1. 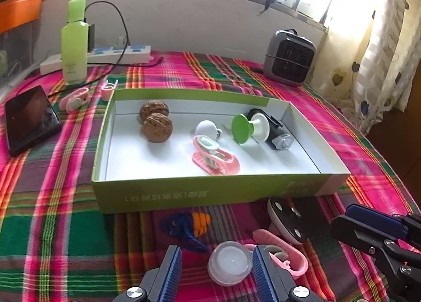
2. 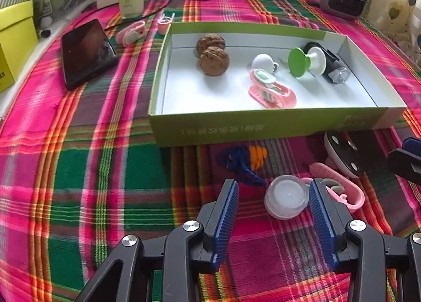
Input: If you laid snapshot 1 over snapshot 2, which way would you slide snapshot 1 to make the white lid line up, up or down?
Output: Up.
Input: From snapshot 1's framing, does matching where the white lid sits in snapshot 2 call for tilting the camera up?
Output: No.
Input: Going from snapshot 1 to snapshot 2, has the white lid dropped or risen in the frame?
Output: Risen.
